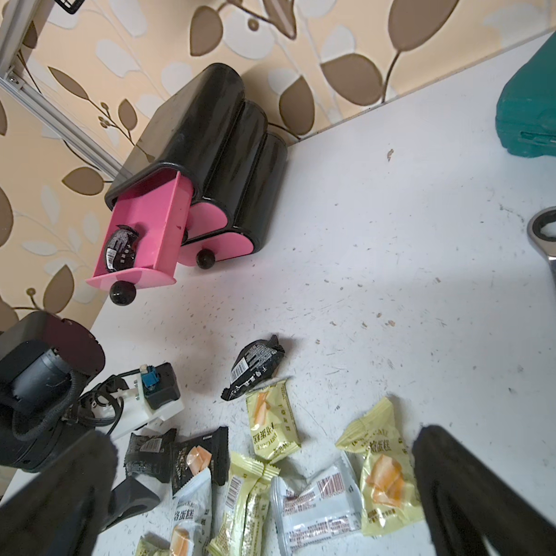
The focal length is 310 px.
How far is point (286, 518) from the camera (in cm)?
24.9
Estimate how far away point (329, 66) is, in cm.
47.7
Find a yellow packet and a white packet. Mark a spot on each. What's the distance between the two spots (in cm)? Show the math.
Yellow packet: pixel (391, 499), depth ≈ 20.7 cm
White packet: pixel (190, 535), depth ≈ 27.8 cm
Offset in the image plane ≈ 16.8 cm
Depth offset = 27.8 - 20.7 = 7.1 cm
Distance = √(offset in the image plane² + depth offset²) = √(16.8² + 7.1²) = 18.2 cm
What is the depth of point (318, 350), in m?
0.326
